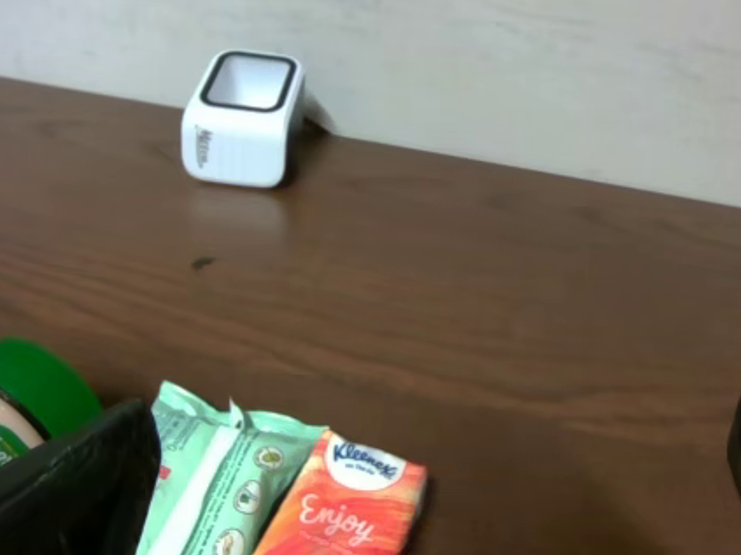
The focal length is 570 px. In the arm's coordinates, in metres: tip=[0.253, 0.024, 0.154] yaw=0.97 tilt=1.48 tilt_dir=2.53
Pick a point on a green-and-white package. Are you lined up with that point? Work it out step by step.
Green-and-white package: at (235, 452)
Where the gripper would land if it went straight down: below the image
Offset right in the image ≈ -0.072 m
Offset up in the image ≈ 0.094 m
Image right, in the arm's axes = (cos(yaw), sin(yaw)) = (cos(0.97), sin(0.97)) = (0.565, 0.825)
Image up, in the arm's axes = (-sin(yaw), cos(yaw)) = (-0.825, 0.565)
Move = offset right * image right + offset up * image up = -0.072 * (0.565, 0.825) + 0.094 * (-0.825, 0.565) = (-0.118, -0.006) m
Goal = tip + move = (0.253, 0.024) + (-0.118, -0.006) = (0.135, 0.018) m
Distance to move = sqrt((-0.118)^2 + (-0.006)^2) = 0.118 m
Lined up (within 0.02 m)? 0.118 >= 0.02, so no
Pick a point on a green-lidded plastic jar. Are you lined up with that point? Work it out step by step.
Green-lidded plastic jar: at (9, 398)
Where the gripper would land if it went straight down: below the image
Offset right in the image ≈ -0.153 m
Offset up in the image ≈ 0.088 m
Image right, in the arm's axes = (cos(yaw), sin(yaw)) = (cos(0.97), sin(0.97)) = (0.565, 0.825)
Image up, in the arm's axes = (-sin(yaw), cos(yaw)) = (-0.825, 0.565)
Move = offset right * image right + offset up * image up = -0.153 * (0.565, 0.825) + 0.088 * (-0.825, 0.565) = (-0.159, -0.077) m
Goal = tip + move = (0.253, 0.024) + (-0.159, -0.077) = (0.094, -0.053) m
Distance to move = sqrt((-0.159)^2 + (-0.077)^2) = 0.177 m
Lined up (within 0.02 m)? 0.177 >= 0.02, so no
